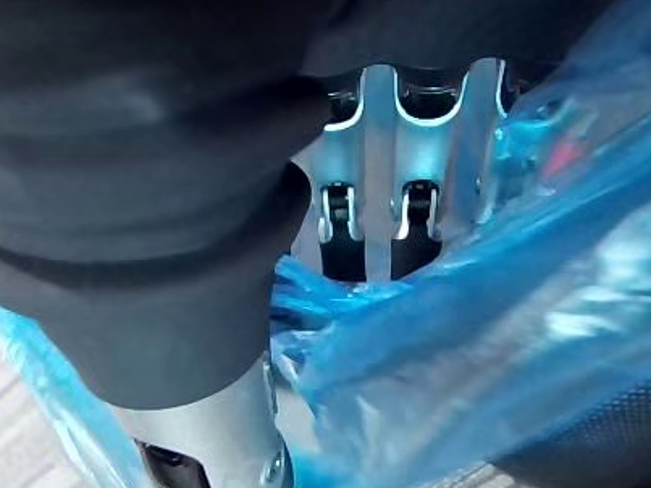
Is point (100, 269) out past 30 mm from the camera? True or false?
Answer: true
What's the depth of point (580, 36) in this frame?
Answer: approximately 86 mm
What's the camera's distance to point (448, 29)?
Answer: approximately 70 mm
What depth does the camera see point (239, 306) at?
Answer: approximately 81 mm
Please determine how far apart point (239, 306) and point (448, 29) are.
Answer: approximately 51 mm
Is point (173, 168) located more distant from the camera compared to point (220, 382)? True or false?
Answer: false
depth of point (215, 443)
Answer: approximately 98 mm
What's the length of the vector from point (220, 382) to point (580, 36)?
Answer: approximately 87 mm
